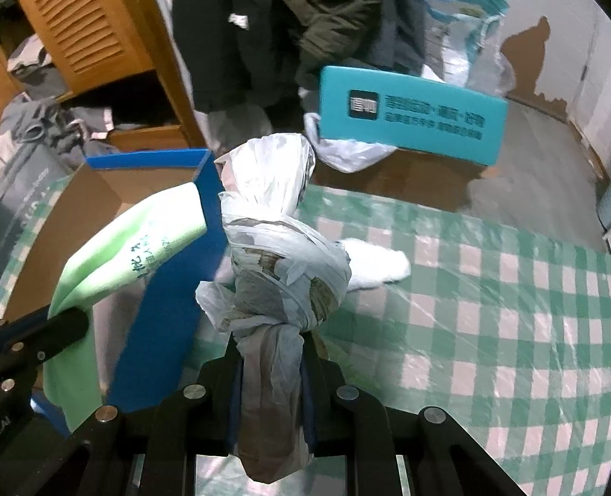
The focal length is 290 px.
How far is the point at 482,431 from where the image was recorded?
0.220 meters

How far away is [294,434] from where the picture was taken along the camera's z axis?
8.5cm

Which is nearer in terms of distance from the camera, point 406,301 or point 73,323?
point 73,323

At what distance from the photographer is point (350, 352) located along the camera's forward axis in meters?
0.276

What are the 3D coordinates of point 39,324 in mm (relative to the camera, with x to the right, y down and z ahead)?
(-132, 37, 94)

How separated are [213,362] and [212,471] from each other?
0.215 m

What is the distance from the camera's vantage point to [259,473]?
0.083m

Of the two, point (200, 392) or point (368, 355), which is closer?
point (200, 392)

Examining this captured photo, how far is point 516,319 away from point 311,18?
23.22 inches

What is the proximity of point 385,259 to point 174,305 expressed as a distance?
0.210 metres

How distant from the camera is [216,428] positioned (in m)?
0.062

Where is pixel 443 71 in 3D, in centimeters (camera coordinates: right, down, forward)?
(25.7, -31.9, 40.9)

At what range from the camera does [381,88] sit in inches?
16.57

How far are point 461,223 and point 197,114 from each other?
0.660 meters

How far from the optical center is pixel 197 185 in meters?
0.254

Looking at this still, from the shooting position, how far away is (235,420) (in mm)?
72

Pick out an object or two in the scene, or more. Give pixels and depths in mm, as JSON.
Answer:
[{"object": "checked tablecloth", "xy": [493, 300], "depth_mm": 290}]

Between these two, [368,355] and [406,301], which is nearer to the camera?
[368,355]
